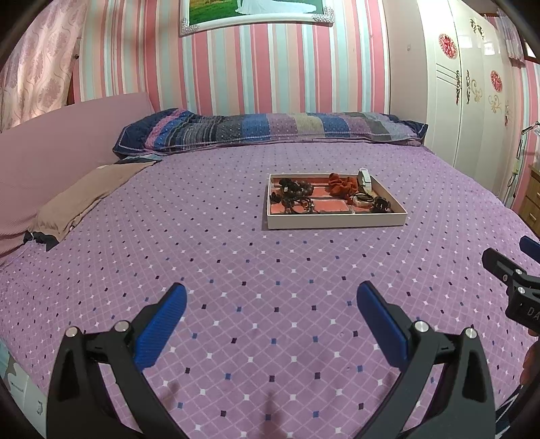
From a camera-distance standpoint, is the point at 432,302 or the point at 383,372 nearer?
the point at 383,372

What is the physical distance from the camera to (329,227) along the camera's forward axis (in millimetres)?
436

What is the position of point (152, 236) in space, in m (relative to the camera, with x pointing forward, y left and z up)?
(0.435, 0.278, -0.035)

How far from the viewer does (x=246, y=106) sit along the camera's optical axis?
162.7cm

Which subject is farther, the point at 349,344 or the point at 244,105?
the point at 244,105

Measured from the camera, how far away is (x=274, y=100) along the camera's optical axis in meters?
1.59

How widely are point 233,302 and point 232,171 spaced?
586 millimetres

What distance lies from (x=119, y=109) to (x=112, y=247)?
143.7 cm

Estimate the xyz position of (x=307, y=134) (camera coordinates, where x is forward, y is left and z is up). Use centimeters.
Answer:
(114.2, -21.8, 51.6)

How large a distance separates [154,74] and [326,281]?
2203 millimetres

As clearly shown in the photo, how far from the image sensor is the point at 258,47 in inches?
51.70

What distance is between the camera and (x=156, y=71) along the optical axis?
137.3 centimetres

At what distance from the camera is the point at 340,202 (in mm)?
530

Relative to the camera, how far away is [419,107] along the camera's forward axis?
1.08 meters

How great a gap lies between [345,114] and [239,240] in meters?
1.36

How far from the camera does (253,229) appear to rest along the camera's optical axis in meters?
0.45

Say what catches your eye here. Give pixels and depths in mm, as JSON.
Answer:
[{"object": "striped blue-and-purple pillow", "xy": [270, 130], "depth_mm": 1144}, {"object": "purple diamond-patterned bedspread", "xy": [236, 270], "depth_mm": 345}]

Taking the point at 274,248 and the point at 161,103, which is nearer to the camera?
the point at 274,248
